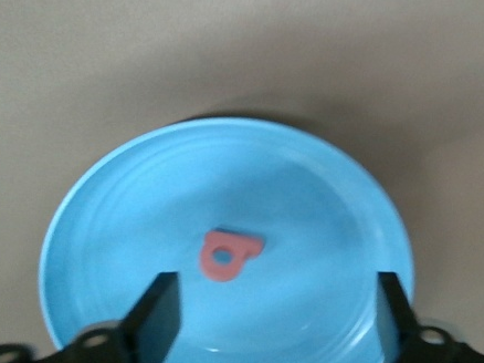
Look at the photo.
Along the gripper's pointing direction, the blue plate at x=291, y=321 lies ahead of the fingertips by 3.4 inches.
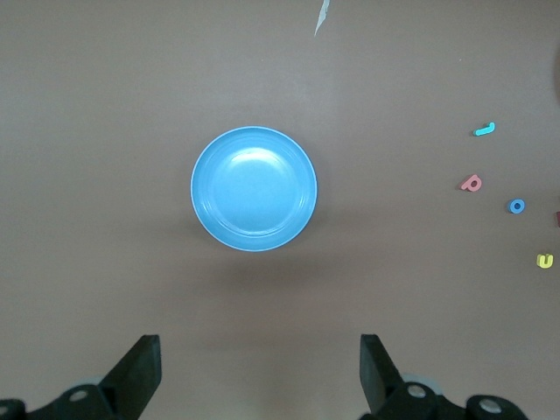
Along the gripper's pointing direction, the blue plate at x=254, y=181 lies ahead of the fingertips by 15.4 inches.
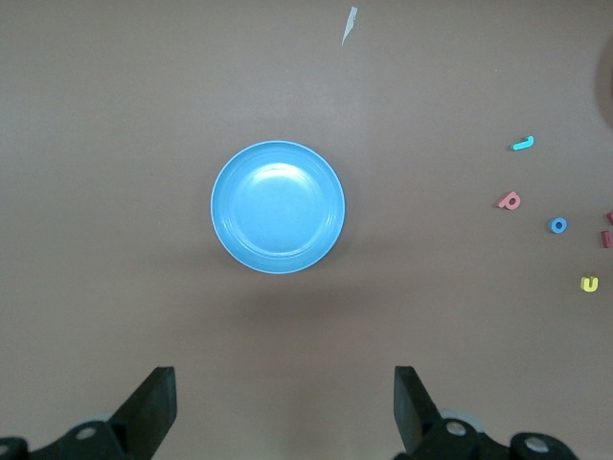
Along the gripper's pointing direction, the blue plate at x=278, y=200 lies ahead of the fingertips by 16.0 inches.
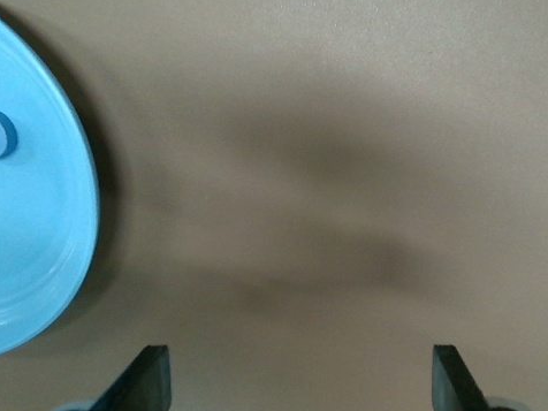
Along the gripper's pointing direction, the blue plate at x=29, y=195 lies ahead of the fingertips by 2.6 inches.
